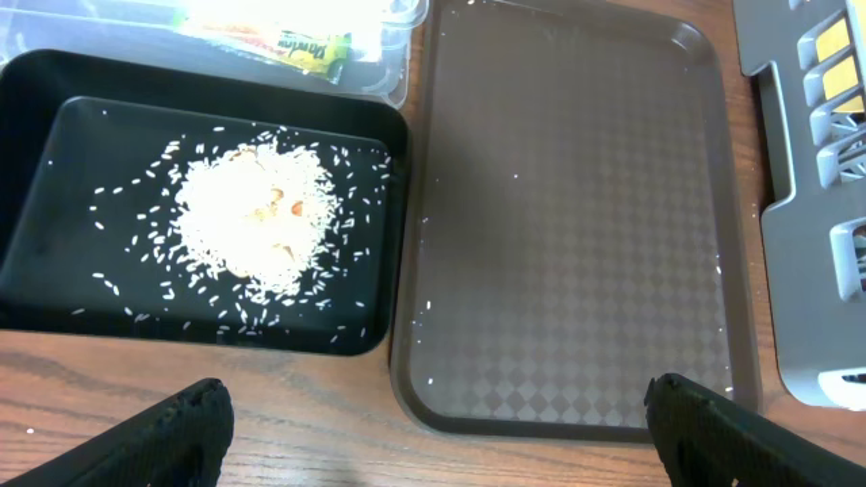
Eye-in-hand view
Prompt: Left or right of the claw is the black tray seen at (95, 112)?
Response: Left, as far as I can tell.

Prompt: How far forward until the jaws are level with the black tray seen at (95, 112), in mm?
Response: 266 millimetres more.

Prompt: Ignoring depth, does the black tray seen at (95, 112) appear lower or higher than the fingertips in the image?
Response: The black tray seen at (95, 112) is higher in the image.

